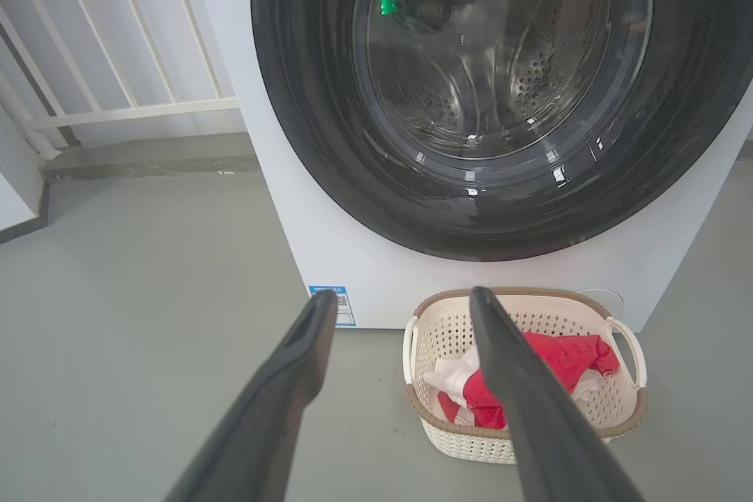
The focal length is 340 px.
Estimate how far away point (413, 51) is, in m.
0.398
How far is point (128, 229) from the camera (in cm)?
115.8
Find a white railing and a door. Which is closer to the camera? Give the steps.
White railing: pixel (130, 111), depth ≈ 131.9 cm
Door: pixel (444, 224), depth ≈ 46.2 cm
Depths: 46.2 < 131.9
Closer: door
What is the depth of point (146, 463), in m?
0.547
